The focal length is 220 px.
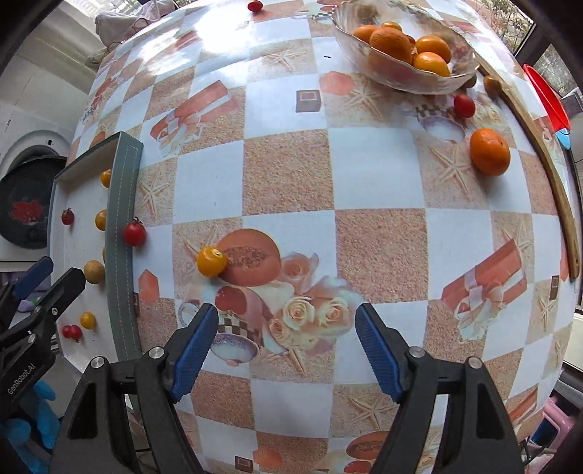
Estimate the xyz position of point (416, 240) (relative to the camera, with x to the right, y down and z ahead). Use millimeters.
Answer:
(89, -6, 135)

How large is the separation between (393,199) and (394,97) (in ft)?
0.303

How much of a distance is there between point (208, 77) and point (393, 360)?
273 millimetres

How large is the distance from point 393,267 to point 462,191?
84 mm

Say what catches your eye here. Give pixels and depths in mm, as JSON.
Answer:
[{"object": "yellow tomato", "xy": [212, 261], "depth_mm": 147}]

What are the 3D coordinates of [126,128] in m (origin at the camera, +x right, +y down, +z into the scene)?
(-0.200, -0.150, 0.198)

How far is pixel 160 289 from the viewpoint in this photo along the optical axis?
0.175 meters

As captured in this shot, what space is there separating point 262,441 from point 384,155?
0.870ft

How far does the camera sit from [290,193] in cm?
15.3

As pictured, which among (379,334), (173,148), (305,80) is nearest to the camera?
(379,334)

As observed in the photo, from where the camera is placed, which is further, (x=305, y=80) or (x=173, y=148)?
(x=173, y=148)

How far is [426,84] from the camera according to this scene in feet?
0.335

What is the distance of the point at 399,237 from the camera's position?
138 mm

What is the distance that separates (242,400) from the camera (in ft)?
0.517

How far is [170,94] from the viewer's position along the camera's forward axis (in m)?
0.185

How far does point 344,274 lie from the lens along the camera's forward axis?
5.71 inches

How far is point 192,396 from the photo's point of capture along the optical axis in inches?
6.63

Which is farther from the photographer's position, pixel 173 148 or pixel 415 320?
pixel 173 148
